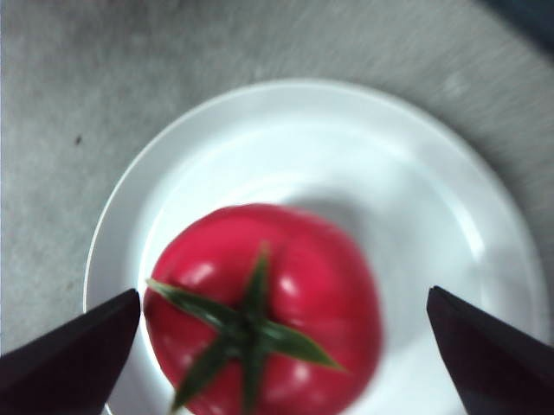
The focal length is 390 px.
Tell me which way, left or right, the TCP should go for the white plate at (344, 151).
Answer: Right
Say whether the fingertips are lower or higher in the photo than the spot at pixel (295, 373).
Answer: Higher
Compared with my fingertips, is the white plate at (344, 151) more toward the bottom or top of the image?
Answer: Top
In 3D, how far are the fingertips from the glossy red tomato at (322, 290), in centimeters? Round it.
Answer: Approx. 2 centimeters
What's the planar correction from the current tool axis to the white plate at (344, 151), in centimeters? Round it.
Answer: 3 centimeters right, then 3 centimeters up
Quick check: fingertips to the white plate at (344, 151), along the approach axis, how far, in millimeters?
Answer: Approx. 65 millimeters
